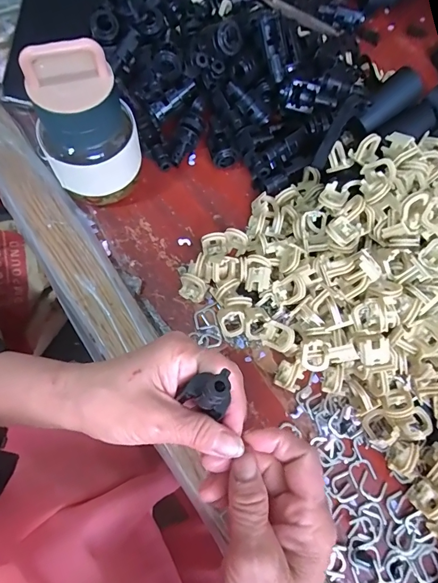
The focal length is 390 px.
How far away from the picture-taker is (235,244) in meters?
0.352

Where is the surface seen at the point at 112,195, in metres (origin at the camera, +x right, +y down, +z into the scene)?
(-0.095, -0.086, 0.345)

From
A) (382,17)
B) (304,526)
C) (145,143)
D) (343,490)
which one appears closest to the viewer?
(304,526)

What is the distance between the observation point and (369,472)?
0.294 metres

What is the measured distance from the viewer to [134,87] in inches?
14.91

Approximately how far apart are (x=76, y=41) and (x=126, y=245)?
156 millimetres

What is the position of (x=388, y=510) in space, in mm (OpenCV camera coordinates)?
(125, 162, 284)

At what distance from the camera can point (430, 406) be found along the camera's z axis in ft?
0.964

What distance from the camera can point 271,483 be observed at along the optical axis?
0.219 m

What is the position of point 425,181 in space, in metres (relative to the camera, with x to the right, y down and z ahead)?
(0.171, -0.091, 0.319)

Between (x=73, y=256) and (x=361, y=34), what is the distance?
408mm

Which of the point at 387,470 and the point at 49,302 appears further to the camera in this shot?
the point at 49,302

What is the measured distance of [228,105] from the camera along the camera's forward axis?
381 millimetres

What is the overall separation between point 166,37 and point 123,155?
143 mm

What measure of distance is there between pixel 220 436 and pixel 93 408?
0.071 metres

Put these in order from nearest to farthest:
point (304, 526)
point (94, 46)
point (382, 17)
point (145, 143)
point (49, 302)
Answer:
1. point (304, 526)
2. point (94, 46)
3. point (145, 143)
4. point (382, 17)
5. point (49, 302)

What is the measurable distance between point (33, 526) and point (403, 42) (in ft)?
1.930

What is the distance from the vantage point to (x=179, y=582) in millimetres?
342

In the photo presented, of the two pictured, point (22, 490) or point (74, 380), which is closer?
point (74, 380)

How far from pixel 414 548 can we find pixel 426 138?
32.8 cm

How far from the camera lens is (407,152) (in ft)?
1.029

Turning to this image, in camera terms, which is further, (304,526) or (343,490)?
(343,490)

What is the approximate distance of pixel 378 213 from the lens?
303 millimetres
